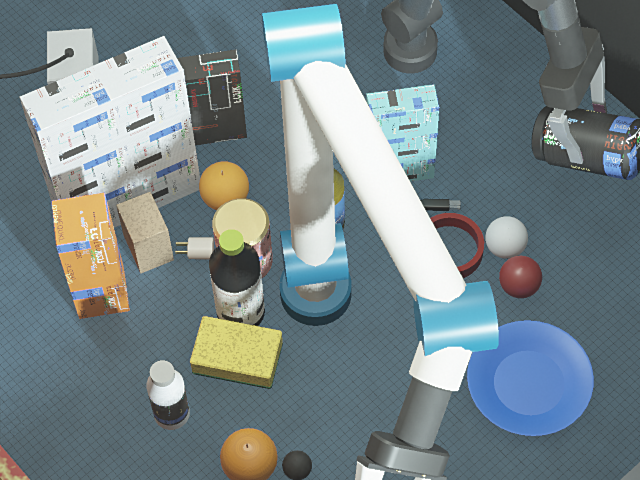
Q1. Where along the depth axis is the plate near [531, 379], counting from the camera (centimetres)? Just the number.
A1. 230

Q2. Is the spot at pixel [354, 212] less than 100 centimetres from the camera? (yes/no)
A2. No.

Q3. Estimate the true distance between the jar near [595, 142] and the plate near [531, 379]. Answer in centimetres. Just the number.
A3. 32

